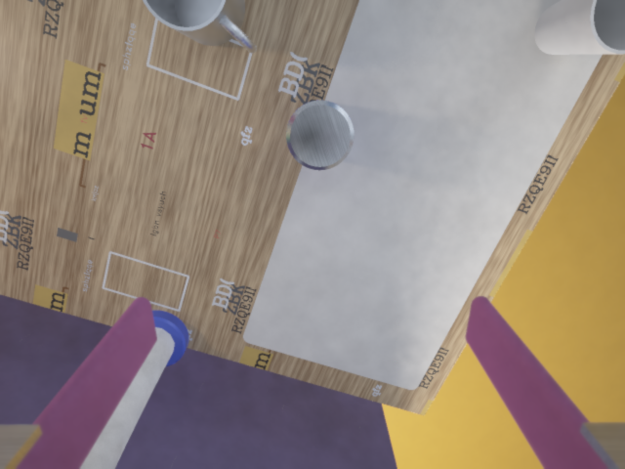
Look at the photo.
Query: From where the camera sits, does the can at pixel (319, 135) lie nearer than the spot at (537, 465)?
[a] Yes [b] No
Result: a
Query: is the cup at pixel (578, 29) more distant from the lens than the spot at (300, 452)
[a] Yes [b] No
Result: b
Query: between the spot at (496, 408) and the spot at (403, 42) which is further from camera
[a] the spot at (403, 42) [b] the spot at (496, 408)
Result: b
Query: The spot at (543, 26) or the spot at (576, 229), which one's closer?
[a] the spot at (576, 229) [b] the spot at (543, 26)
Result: b
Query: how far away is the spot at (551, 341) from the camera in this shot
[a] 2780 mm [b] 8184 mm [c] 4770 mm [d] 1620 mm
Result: d
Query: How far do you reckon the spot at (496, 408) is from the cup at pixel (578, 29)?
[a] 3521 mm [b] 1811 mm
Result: b
